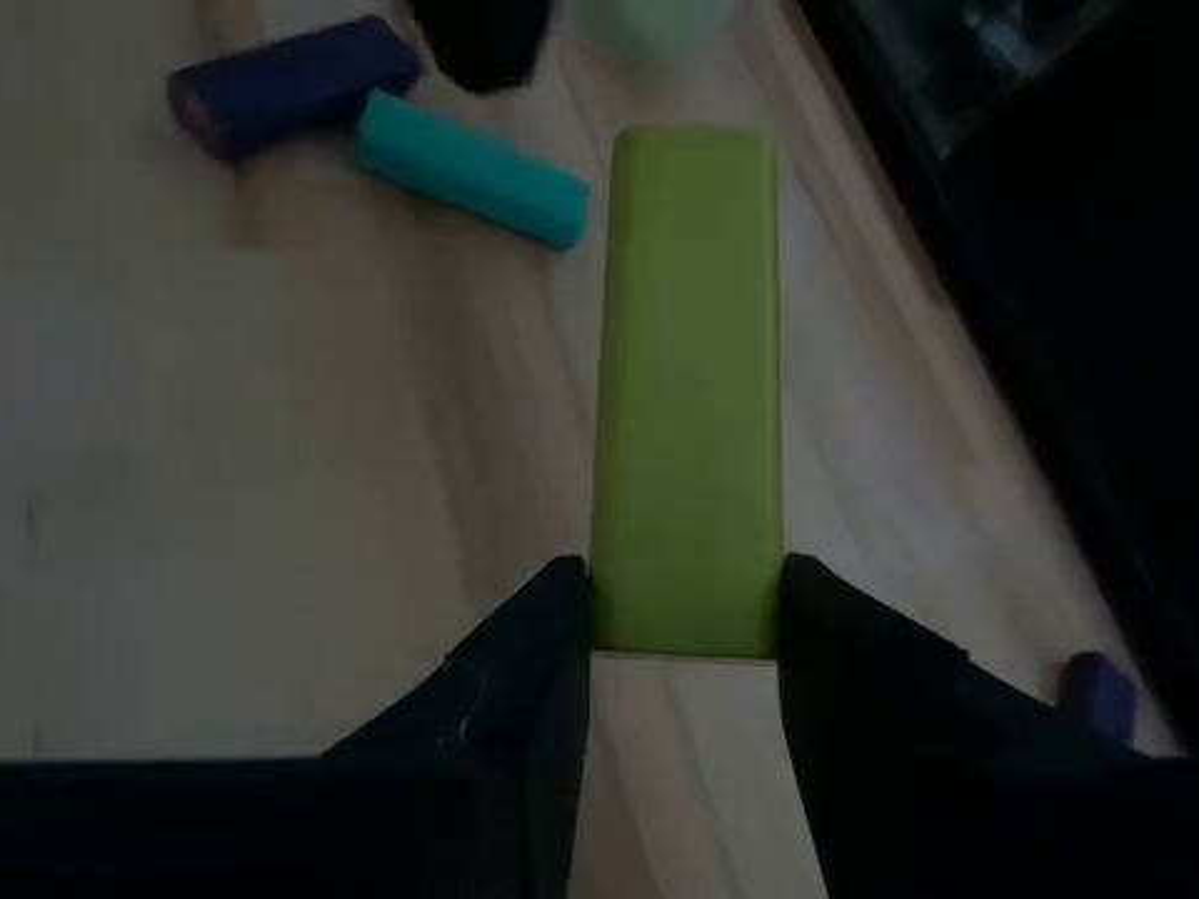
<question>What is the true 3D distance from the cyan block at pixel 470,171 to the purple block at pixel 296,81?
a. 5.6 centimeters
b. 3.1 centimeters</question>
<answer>a. 5.6 centimeters</answer>
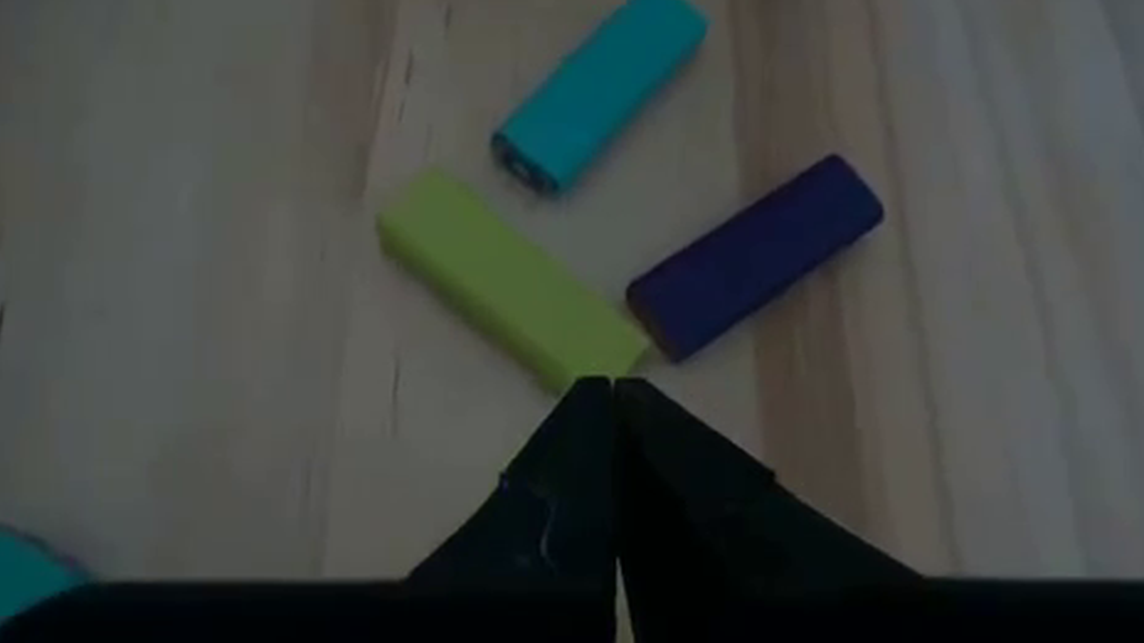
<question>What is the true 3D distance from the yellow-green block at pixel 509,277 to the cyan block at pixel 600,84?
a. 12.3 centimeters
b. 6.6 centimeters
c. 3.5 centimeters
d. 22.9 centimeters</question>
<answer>b. 6.6 centimeters</answer>
